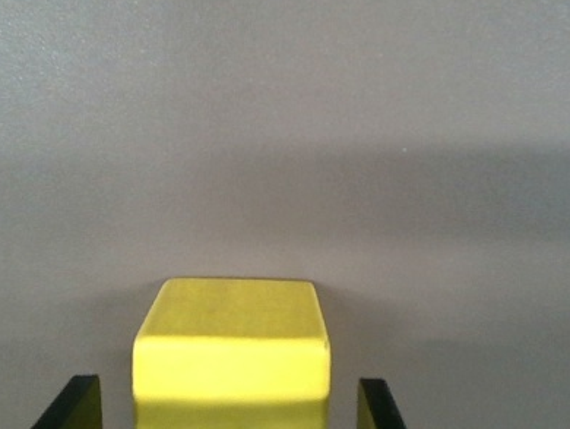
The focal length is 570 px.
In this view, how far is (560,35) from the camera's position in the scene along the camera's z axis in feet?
0.58

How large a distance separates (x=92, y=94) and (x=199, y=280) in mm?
69

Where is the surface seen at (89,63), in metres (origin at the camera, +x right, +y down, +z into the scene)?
(-0.061, -0.047, 0.175)

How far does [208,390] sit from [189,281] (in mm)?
50

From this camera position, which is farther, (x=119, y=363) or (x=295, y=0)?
(x=119, y=363)

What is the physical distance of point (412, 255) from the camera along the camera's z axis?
0.623 ft

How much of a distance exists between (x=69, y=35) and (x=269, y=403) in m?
0.12

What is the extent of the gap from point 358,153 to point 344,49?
33mm

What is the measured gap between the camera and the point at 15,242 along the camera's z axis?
186 mm

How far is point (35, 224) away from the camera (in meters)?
0.18

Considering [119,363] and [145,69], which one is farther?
[119,363]

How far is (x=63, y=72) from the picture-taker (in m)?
0.17

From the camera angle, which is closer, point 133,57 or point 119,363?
point 133,57

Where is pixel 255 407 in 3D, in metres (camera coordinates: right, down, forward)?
(-0.008, 0.049, 0.144)

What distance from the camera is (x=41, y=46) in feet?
0.57

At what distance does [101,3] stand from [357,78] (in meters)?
0.08

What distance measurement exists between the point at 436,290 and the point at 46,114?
0.461ft

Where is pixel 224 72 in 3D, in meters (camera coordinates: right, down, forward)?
(-0.019, -0.045, 0.176)

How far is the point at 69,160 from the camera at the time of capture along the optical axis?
0.18 m

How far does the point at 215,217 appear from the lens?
186mm

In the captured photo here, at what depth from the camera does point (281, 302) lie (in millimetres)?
170
